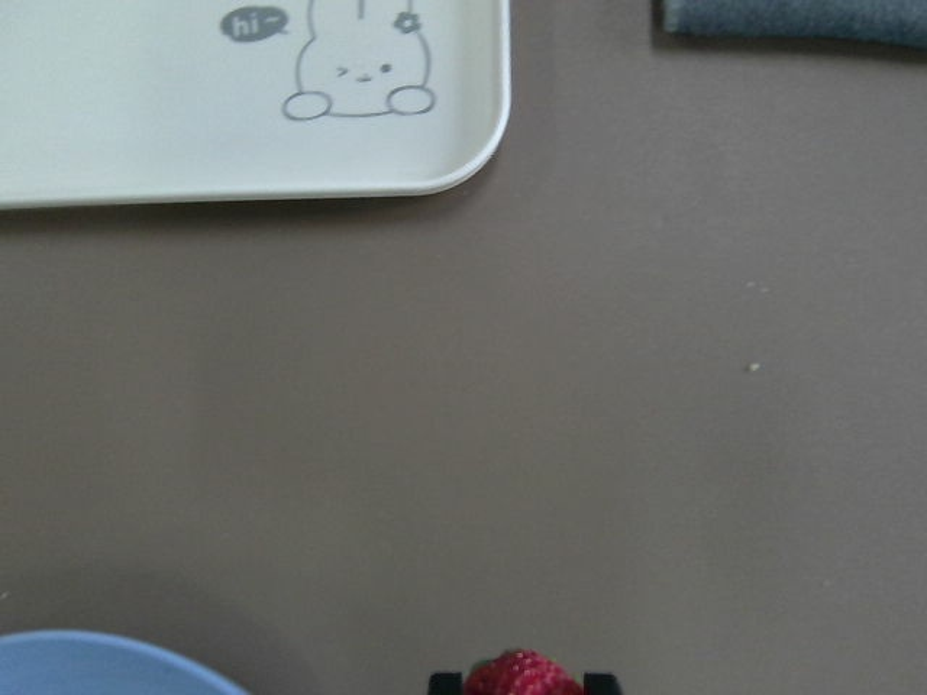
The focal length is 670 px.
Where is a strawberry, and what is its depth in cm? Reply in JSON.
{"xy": [519, 672], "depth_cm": 14.2}
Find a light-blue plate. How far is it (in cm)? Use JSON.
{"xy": [49, 662], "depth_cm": 21.7}
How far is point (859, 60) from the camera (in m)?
0.242
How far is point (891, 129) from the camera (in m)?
0.237
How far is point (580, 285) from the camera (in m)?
0.241
